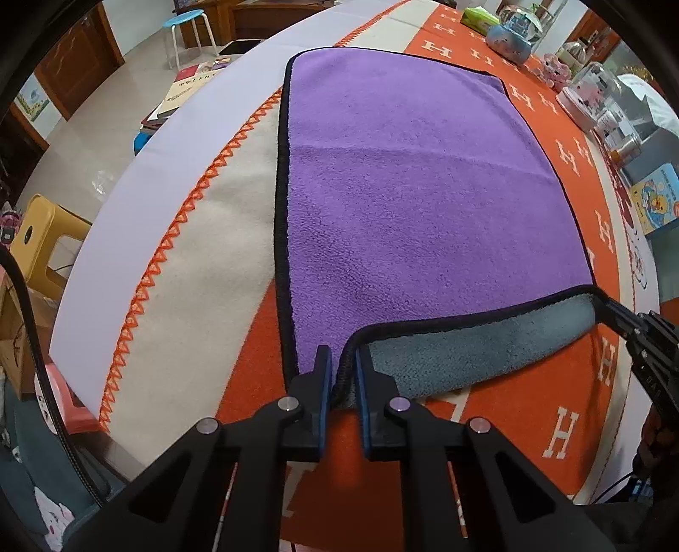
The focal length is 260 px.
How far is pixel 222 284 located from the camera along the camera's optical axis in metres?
0.138

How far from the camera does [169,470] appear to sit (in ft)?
0.152

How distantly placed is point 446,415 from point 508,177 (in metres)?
0.198

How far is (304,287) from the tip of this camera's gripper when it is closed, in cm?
3.9

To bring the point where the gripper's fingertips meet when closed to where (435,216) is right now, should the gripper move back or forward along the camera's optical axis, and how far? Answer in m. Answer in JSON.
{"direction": "forward", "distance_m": 0.027}

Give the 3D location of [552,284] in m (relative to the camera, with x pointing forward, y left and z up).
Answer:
(0.160, -0.175, 0.003)

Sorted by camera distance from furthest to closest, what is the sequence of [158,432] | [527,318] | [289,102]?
[289,102], [527,318], [158,432]

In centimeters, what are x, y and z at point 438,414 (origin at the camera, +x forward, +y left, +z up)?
(13.4, -5.9, -7.5)

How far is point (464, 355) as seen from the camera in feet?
0.436

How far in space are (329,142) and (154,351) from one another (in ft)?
0.578

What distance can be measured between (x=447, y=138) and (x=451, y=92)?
0.090m

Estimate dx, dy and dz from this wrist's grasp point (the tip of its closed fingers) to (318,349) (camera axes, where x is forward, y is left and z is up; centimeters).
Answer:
(-1.7, 0.8, 0.7)

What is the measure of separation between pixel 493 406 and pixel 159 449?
0.216 m

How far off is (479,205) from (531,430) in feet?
0.583

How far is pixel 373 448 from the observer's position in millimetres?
64

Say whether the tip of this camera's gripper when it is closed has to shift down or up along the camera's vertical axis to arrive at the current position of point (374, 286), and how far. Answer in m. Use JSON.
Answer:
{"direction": "up", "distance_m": 0.035}

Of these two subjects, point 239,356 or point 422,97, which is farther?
point 422,97

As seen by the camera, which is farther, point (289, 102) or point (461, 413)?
point (289, 102)

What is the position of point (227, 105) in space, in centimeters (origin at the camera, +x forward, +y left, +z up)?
(17.1, 9.7, 15.9)

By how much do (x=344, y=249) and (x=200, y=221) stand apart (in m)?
0.092

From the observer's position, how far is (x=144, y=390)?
0.384ft

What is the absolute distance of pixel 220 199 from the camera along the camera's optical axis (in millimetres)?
149

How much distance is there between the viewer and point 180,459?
5.1cm

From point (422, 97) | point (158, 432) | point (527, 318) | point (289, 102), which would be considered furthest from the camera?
point (422, 97)

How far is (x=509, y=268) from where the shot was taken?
0.156m

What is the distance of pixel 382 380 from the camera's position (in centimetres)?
9.3

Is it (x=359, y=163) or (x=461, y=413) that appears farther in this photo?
(x=359, y=163)
